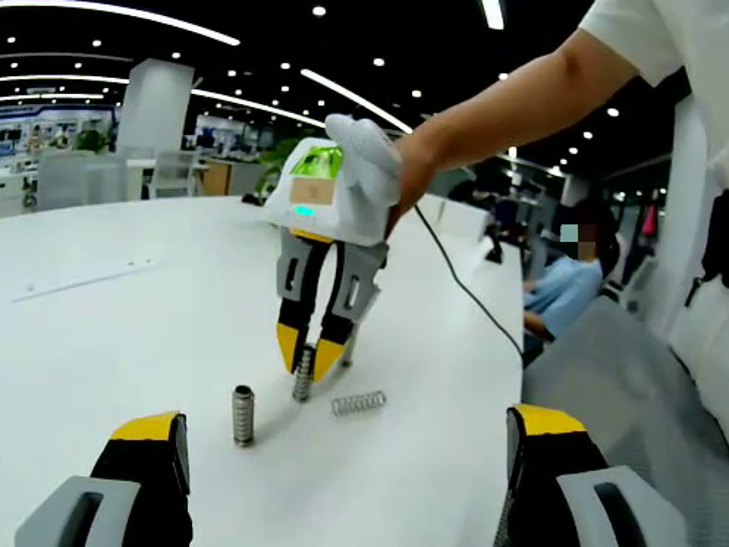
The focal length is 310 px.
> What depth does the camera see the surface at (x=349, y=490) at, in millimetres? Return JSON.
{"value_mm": 192}
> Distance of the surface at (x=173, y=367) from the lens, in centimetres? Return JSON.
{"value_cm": 26.1}
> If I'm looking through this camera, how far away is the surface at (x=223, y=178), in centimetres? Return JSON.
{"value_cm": 422.3}
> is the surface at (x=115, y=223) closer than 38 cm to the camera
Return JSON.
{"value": false}
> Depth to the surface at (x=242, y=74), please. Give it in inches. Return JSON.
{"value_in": 187.7}
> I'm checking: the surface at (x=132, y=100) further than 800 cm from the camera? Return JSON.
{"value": false}
